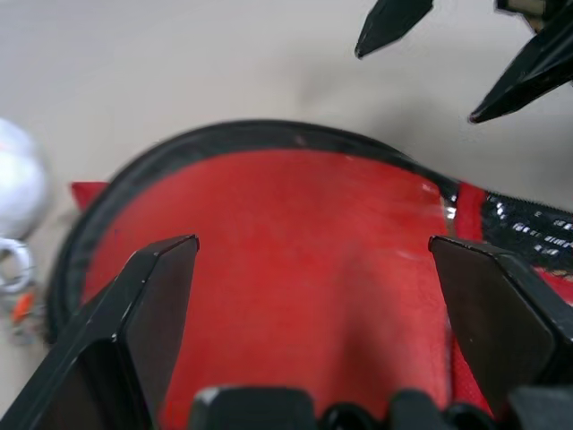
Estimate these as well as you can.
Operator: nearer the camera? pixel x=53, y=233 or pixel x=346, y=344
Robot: Pixel x=346, y=344 sits closer.
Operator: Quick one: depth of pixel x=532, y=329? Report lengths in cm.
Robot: Approximately 6.3 cm.
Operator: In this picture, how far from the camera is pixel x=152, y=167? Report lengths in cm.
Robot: 19.9 cm from the camera.
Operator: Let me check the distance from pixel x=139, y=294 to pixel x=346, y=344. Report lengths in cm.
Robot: Best guess: 9.5 cm.
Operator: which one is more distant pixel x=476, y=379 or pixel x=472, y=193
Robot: Farther: pixel x=472, y=193
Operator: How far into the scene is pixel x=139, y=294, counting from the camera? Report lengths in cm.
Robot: Depth: 6.4 cm.
